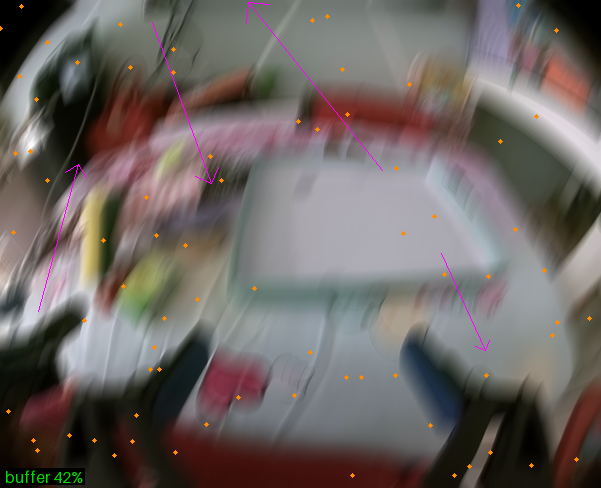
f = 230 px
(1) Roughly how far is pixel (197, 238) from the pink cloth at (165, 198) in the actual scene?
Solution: ~6.5 cm
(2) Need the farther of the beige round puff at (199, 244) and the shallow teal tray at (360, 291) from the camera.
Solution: the beige round puff
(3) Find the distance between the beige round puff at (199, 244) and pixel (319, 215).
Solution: ~13.9 cm
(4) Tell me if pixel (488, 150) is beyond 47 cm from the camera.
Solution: yes
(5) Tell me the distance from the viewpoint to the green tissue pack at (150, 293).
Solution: ~17.5 cm
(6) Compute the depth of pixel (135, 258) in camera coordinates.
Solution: ~22.4 cm
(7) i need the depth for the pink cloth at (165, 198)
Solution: ~21.7 cm
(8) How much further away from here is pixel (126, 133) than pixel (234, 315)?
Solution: ~25.8 cm
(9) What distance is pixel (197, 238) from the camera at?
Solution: ~22.1 cm
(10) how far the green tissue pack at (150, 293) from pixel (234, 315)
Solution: ~8.4 cm
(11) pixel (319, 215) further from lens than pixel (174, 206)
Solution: yes
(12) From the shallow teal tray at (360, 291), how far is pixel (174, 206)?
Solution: ~19.9 cm
